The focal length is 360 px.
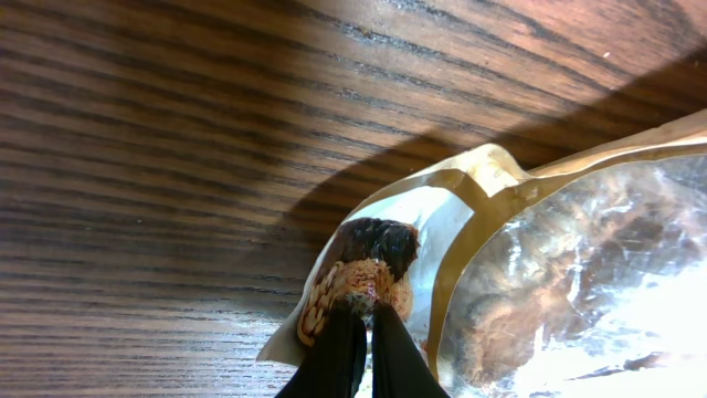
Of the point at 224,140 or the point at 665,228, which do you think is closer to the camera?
the point at 224,140

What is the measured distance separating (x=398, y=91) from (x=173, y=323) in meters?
0.075

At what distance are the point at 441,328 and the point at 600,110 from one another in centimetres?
6.6

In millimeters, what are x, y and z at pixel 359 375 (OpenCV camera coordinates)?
(1, 40, 81)

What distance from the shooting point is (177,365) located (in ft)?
0.300

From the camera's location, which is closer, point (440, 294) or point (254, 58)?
point (254, 58)

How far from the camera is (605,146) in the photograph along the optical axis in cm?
8.6

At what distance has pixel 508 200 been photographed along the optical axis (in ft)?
0.279

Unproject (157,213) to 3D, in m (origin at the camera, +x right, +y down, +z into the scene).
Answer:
(-0.041, 0.003, 0.073)

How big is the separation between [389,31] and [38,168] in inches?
2.73

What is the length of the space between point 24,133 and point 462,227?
89mm

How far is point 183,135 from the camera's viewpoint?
68 mm

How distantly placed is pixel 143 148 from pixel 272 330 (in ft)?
0.176

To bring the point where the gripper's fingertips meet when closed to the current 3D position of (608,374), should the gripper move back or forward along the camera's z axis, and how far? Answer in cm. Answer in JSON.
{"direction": "forward", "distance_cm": 1.8}

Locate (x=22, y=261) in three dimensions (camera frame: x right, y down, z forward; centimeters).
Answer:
(-6.7, 1.2, 7.2)

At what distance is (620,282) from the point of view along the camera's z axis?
0.099 meters

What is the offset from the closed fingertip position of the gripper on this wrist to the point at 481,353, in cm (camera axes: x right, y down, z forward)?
(3.6, 0.9, 0.4)

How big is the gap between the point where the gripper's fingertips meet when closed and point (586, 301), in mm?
67

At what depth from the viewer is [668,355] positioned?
11.4cm

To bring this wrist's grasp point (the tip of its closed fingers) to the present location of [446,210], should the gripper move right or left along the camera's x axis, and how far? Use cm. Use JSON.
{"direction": "right", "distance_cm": 2.2}

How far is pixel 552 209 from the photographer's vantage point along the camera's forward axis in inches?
3.43

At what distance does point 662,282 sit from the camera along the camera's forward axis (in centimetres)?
10.0

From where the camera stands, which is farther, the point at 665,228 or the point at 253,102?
the point at 665,228

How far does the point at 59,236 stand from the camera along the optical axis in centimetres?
7.1

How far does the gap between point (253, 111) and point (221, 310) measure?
49mm
